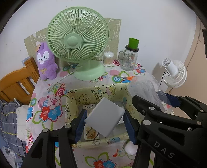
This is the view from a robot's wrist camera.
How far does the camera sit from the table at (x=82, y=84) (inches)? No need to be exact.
Roughly 15 inches from the viewpoint.
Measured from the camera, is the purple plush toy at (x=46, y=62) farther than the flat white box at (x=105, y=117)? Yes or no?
Yes
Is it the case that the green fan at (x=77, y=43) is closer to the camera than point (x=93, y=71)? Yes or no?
Yes
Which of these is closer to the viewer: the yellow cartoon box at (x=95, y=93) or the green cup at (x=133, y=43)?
the yellow cartoon box
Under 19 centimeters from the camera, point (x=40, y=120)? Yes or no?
No
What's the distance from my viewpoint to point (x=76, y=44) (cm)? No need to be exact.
20 centimeters, roughly.
